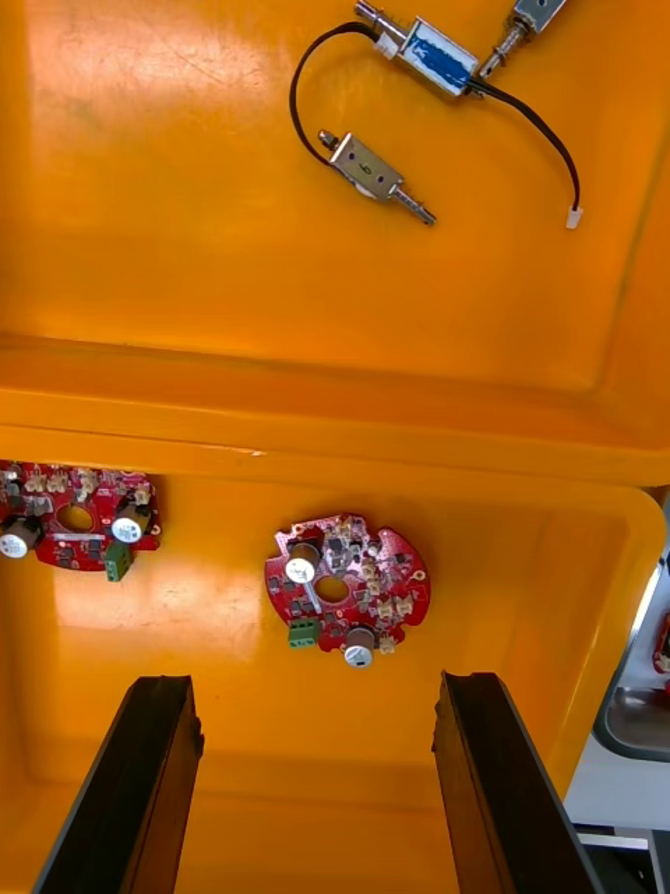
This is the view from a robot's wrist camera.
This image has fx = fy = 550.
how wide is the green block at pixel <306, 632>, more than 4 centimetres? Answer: no
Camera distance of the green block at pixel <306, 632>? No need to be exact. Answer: 31 centimetres
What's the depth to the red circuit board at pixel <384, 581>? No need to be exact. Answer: 30 centimetres
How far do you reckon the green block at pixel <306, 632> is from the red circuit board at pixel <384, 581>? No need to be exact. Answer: 5 centimetres
